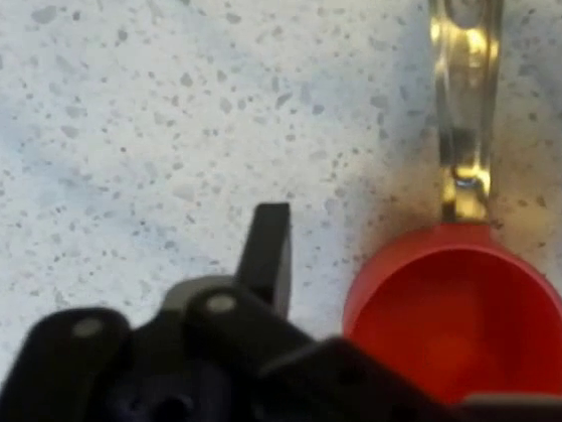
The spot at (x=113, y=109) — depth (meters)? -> I'd say 0.211 m.
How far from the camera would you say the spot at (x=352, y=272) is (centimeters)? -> About 22.9 cm.
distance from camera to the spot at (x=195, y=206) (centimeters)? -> Somewhere near 22.3 cm.
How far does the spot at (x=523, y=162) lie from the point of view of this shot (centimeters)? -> The spot at (x=523, y=162) sits about 21.1 cm away.
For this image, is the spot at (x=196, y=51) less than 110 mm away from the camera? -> No
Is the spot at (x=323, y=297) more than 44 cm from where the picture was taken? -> No
